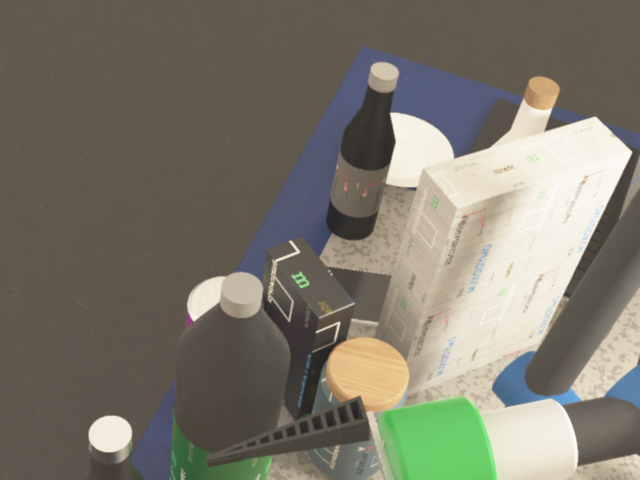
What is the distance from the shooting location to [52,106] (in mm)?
2323

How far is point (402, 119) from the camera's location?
1.340 m

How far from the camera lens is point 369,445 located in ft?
3.027

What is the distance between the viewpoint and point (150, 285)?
1997 mm

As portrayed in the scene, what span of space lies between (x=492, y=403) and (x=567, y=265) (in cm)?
16.8

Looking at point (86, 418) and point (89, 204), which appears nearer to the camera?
point (86, 418)

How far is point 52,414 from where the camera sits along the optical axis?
5.796 ft

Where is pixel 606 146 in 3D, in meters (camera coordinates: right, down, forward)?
(0.264, -0.086, 0.919)

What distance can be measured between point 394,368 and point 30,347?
3.709 ft

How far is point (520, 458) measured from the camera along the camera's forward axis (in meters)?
0.666

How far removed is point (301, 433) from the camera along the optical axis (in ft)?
2.350

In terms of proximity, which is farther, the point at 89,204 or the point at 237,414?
the point at 89,204

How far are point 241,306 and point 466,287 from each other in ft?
1.002

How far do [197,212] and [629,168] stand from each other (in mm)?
1059

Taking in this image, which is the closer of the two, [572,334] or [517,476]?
[517,476]

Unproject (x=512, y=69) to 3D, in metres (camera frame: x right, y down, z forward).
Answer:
(0.516, -0.457, 2.674)

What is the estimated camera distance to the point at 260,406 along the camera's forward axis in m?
0.761

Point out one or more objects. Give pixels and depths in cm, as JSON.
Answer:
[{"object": "bottle", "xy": [228, 383], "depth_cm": 73.9}]
